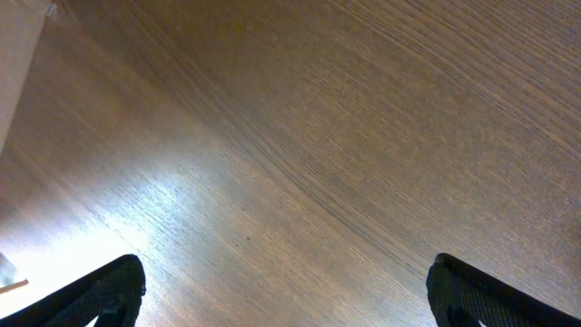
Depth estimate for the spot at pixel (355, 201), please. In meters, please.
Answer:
0.291 m
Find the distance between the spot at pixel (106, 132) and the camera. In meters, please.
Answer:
0.367 m
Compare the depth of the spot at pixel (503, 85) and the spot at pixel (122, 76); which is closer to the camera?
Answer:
The spot at pixel (503, 85)
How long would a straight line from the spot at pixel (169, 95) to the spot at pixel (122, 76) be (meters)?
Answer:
0.070 m
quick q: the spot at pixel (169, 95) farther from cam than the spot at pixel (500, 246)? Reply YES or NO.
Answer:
YES
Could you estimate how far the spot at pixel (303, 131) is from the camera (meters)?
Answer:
0.296 m
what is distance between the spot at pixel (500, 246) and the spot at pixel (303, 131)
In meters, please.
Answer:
0.208 m
